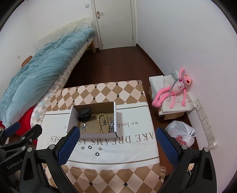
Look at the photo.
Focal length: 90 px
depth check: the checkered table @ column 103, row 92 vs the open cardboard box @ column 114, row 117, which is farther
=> The checkered table
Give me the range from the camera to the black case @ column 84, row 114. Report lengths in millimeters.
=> 339 mm
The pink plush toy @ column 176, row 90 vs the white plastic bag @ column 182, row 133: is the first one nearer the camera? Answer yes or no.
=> No
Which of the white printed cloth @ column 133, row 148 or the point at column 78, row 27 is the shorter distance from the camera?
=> The white printed cloth @ column 133, row 148
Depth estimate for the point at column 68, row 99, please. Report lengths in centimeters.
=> 46.5 cm
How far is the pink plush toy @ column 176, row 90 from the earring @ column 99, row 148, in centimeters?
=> 74.2 cm
